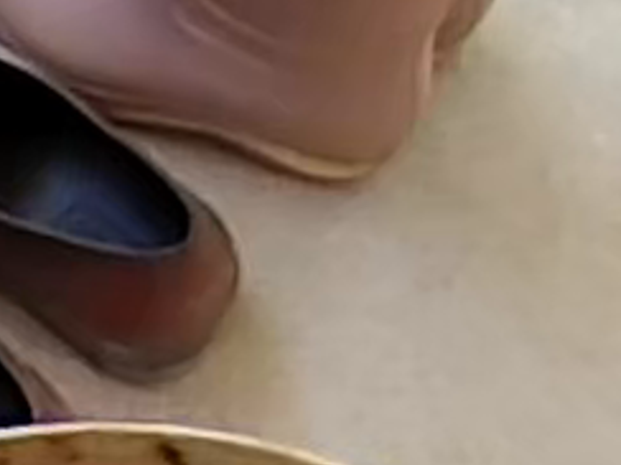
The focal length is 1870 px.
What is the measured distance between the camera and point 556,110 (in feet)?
2.786

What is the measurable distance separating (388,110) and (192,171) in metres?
0.094

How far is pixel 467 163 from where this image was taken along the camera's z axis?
832 millimetres

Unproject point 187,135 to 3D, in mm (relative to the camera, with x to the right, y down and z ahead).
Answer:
(-54, -42, 812)

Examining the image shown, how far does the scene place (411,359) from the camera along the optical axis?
789 mm

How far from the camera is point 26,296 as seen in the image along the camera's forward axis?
754 millimetres

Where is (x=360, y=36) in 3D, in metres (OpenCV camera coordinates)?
(0.019, -0.077, 0.736)

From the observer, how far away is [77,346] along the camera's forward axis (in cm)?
76.3

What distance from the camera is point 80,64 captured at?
79.6cm

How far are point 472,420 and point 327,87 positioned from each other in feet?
0.493

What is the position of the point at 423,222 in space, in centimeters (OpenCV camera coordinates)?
(4.9, -0.5, 81.7)

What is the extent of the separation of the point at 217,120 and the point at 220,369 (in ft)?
0.347

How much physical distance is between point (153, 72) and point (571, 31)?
0.206 m

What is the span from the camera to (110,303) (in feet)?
2.465

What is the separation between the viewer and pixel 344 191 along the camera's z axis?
815 mm

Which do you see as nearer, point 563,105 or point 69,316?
point 69,316

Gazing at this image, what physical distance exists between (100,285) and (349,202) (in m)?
0.124

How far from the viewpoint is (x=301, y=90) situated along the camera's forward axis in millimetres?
759

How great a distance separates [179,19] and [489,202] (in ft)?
0.534
